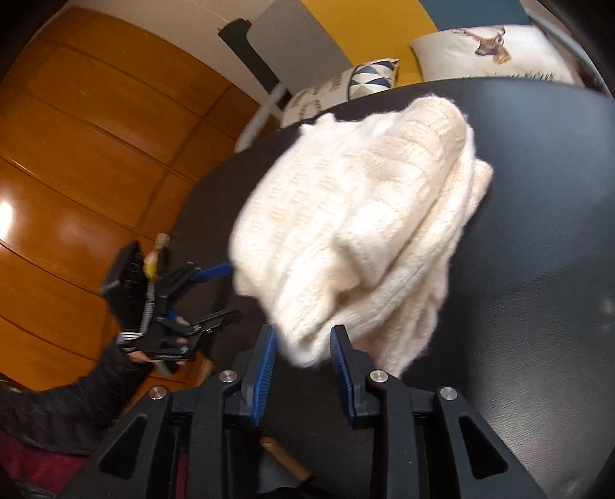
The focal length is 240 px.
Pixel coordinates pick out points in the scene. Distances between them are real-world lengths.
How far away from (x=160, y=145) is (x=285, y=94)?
713 mm

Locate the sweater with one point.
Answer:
(365,215)

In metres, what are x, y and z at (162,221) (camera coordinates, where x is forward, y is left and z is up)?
(1.089, 0.740, 0.244)

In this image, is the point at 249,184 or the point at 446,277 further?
the point at 249,184

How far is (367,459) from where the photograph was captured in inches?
5.75

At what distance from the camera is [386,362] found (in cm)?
16.5

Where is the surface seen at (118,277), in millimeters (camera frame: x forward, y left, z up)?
(194, 193, -11)

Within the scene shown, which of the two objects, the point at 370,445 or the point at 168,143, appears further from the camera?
the point at 168,143

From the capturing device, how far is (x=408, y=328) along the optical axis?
0.526 feet

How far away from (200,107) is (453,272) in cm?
151.6

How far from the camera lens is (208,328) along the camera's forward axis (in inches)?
9.01

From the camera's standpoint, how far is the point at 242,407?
63 millimetres

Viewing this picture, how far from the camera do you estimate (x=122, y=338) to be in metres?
0.21

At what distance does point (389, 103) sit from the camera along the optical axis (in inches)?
11.29

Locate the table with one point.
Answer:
(538, 268)

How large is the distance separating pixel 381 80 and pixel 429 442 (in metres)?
0.80

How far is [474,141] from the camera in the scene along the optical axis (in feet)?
0.57

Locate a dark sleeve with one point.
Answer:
(77,403)

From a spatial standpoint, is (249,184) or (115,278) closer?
(115,278)

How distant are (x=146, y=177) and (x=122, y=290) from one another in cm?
111.6
